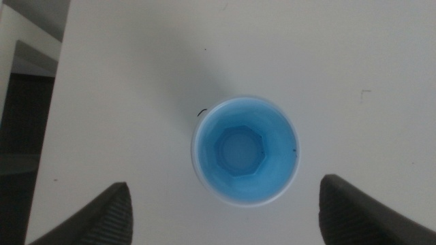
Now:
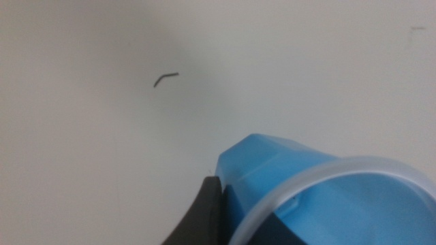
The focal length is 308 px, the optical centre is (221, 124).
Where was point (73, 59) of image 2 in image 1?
[155, 101]
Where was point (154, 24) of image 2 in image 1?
[207, 83]
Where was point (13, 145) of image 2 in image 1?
[110, 151]
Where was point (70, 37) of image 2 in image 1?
[155, 88]
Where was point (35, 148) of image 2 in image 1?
[124, 154]
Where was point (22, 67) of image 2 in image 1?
[124, 104]
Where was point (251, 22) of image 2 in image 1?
[267, 86]
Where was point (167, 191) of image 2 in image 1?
[203, 192]
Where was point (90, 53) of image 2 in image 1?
[166, 98]
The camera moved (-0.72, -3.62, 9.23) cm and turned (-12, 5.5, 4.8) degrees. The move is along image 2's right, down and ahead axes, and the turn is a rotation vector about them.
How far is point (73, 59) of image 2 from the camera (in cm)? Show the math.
Match in image 1: (155, 101)
Lens distortion: small
With the camera's turn undone = (155, 101) rotated by (12, -5.5, -4.8) degrees = (115, 40)
Parallax in x = 115 − 73 = 42 px
Pixels from centre = 115 − 221 = -106 px
Depth = (focal length × move right − pixels from centre × move ahead) / parallax = (308 × (-0.72) − (-106) × 9.23) / 42 = (-221.76 − (-978.38)) / 42 = 756.62 / 42 = 18.0 cm
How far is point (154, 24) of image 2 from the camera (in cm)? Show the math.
Match in image 1: (207, 83)
Lens distortion: small
With the camera's turn undone = (207, 83) rotated by (12, -5.5, -4.8) degrees = (169, 16)
Parallax in x = 169 − 154 = 15 px
Pixels from centre = 169 − 221 = -52 px
Depth = (focal length × move right − pixels from centre × move ahead) / parallax = (308 × (-0.72) − (-52) × 9.23) / 15 = (-221.76 − (-479.96)) / 15 = 258.2 / 15 = 17.2 cm
